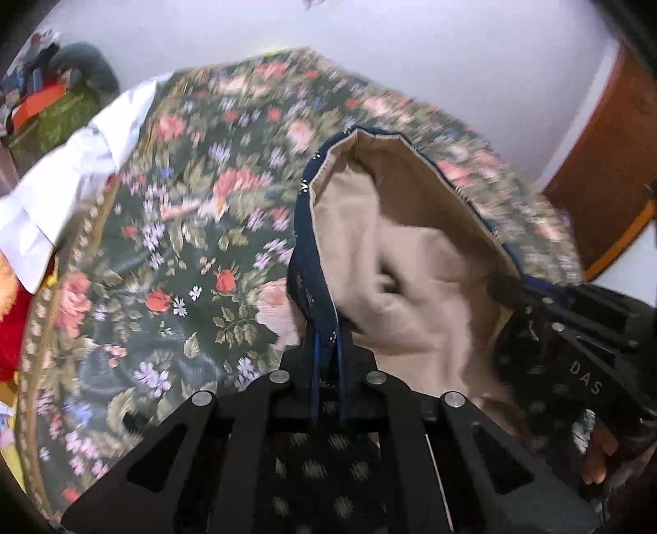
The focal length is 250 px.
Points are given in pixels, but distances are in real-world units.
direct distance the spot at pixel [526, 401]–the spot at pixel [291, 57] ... 58.5 centimeters.
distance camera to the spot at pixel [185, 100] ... 29.2 centimeters.
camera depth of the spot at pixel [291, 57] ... 36.2 centimeters.
